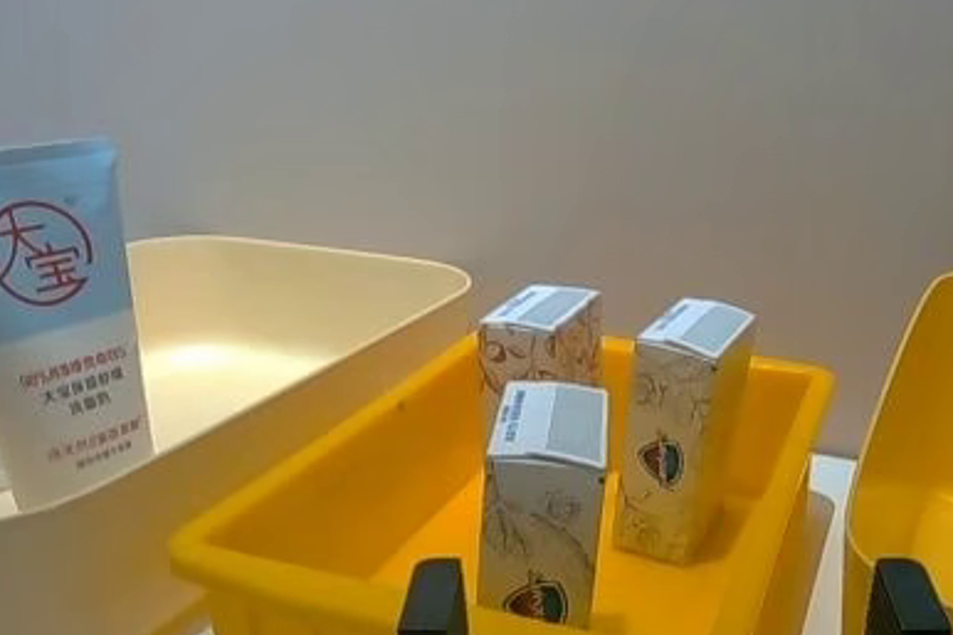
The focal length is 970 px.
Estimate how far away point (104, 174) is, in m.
0.367
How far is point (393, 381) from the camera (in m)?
0.468
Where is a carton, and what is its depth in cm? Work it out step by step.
Pixel: (690, 357)
Opposite edges: (653, 558), (702, 301)
Size in the image = sqrt((702 - 653)^2 + (558 - 301)^2) = 262 px
Actual size: about 11.2 cm
Depth = focal length * actual size / size in the image = 970 * 11.2 / 262 = 41.5 cm
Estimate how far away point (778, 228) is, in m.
0.503
